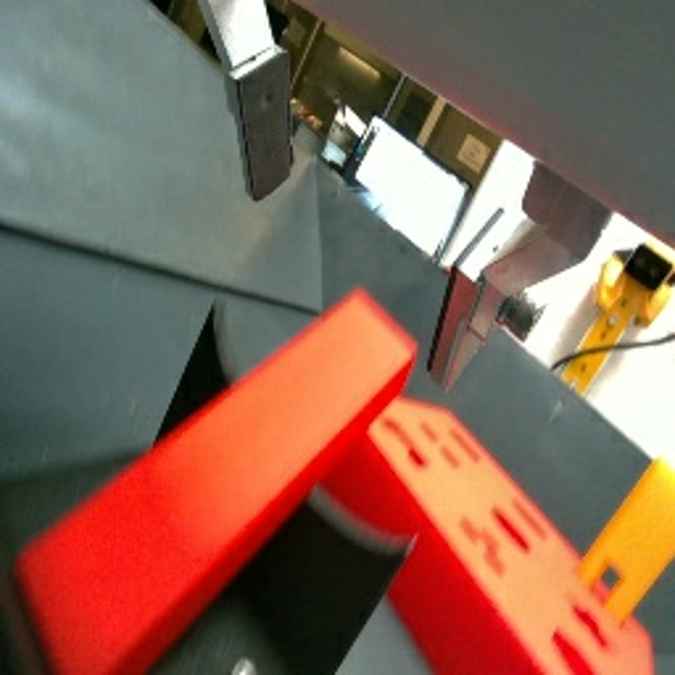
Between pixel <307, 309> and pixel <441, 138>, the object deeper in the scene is pixel <441, 138>.
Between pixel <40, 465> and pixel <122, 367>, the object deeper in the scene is pixel <122, 367>.
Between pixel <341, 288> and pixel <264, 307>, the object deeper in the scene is pixel <341, 288>.
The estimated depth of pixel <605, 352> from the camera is 53.5 cm.
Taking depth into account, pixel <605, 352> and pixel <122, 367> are 56.5 cm apart.
